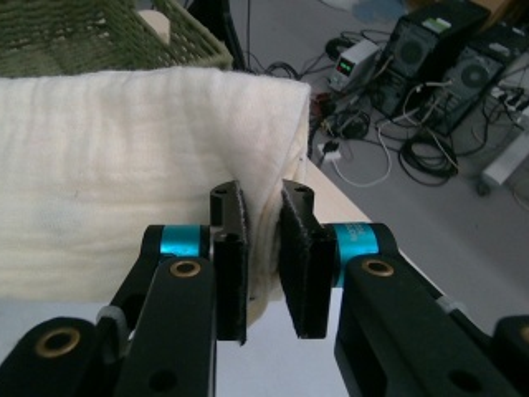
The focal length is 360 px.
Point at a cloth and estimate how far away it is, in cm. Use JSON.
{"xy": [30, 169], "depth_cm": 13.7}
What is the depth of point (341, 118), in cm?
139.8
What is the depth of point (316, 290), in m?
0.078
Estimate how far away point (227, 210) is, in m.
0.087
